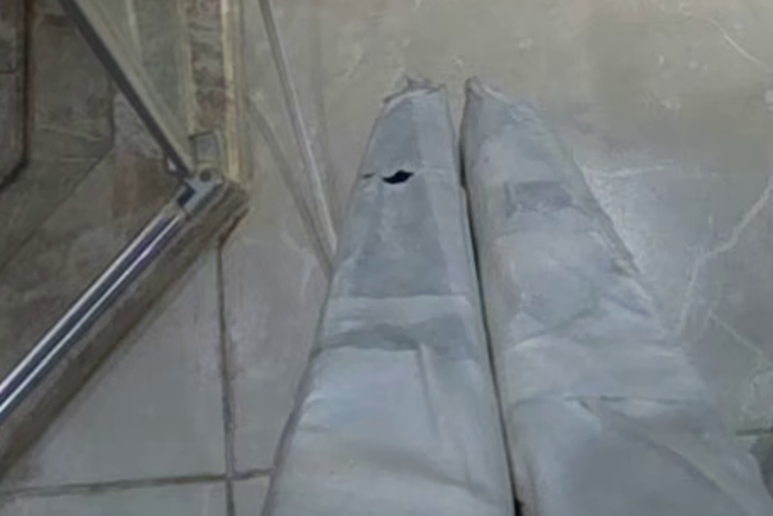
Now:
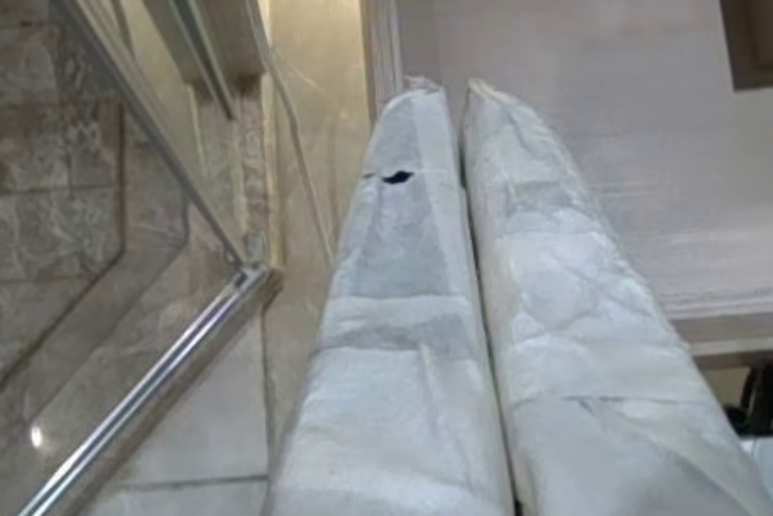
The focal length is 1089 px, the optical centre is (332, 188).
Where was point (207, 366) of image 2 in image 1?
[139, 320]
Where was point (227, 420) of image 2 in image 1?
[167, 395]
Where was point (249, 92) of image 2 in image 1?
out of view
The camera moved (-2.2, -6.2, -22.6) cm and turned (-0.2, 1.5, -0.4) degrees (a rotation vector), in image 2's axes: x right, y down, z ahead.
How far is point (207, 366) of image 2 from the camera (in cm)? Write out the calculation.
Match in image 1: (139, 320)
Lens distortion: small
Without the rotation = (139, 320) rotated by (0.2, -1.5, 0.4) degrees = (109, 315)
Shift in x = 109 - 207 = -98 px
Pixels from centre = 109 - 332 = -223 px
Depth = (focal length × move right - pixels from centre × move ahead) / shift = (1089 × (-2.2) - (-223) × (-22.6)) / (-98) = (-2395.8 - 5039.8) / (-98) = -7435.6 / (-98) = 75.9 cm
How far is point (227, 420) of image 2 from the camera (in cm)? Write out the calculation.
Match in image 1: (167, 395)
Lens distortion: small
Without the rotation = (167, 395) rotated by (0.2, -1.5, 0.4) degrees = (136, 391)
Shift in x = 136 - 227 = -91 px
Pixels from centre = 136 - 332 = -196 px
Depth = (focal length × move right - pixels from centre × move ahead) / shift = (1089 × (-2.2) - (-196) × (-22.6)) / (-91) = (-2395.8 - 4429.6) / (-91) = -6825.4 / (-91) = 75.0 cm
